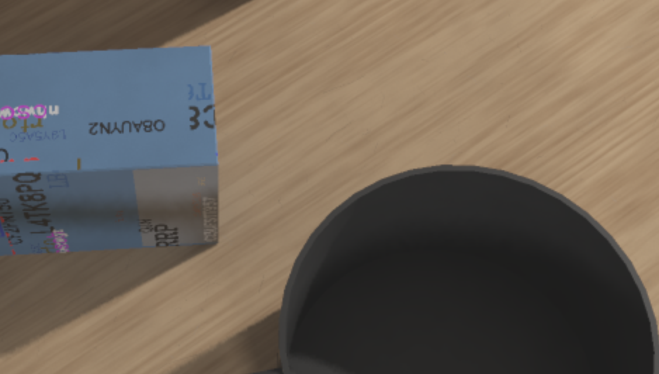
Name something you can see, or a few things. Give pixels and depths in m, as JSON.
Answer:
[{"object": "pot", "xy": [403, 352], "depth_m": 0.695}, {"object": "box", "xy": [44, 152], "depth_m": 0.627}]

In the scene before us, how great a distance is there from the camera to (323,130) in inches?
29.59

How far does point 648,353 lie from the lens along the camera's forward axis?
24.26 inches

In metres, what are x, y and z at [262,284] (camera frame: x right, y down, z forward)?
(-0.035, 0.051, 0.710)

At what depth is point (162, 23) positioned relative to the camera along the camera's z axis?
0.774 meters

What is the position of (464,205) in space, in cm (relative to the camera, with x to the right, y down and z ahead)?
(6.7, 0.9, 67.3)

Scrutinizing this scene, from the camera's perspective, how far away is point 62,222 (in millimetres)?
675

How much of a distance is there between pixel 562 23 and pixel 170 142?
27.4 cm

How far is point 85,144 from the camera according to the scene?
0.631 meters

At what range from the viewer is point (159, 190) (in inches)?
25.64

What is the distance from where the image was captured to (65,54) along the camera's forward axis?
2.134 ft

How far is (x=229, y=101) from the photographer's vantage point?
0.755 metres
